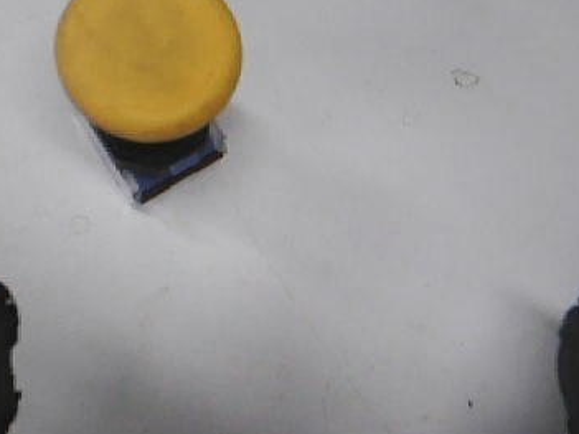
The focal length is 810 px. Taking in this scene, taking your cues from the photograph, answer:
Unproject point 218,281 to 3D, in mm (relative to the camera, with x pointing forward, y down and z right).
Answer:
(233, 18, -20)

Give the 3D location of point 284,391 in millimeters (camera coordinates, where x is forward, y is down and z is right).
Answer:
(232, 49, -1)

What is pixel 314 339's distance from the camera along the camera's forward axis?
0.773ft

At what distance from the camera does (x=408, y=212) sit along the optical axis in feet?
0.810

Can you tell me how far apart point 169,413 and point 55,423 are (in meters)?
0.030

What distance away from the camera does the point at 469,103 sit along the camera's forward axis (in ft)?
0.842

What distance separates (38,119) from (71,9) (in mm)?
75

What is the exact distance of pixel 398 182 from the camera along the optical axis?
0.248 metres

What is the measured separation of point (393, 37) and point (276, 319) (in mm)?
97

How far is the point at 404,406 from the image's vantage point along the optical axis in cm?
23.7

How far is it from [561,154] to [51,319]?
16.3 centimetres

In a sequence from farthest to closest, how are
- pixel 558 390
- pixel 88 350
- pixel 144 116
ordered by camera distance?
1. pixel 558 390
2. pixel 88 350
3. pixel 144 116

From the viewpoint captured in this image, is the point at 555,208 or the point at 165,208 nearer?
the point at 165,208

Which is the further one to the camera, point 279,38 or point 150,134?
point 279,38

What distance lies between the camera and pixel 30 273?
22.4 cm

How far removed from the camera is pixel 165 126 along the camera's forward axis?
0.529 ft

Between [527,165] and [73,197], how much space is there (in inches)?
5.50

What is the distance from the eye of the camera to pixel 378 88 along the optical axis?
25.2 cm

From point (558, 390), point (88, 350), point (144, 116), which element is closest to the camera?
point (144, 116)

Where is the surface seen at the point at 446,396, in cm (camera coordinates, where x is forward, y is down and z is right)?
(24.0, 5.2, 4.6)

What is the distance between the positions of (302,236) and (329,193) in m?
0.015

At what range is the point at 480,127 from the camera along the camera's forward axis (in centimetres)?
25.6

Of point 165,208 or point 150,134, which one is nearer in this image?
point 150,134
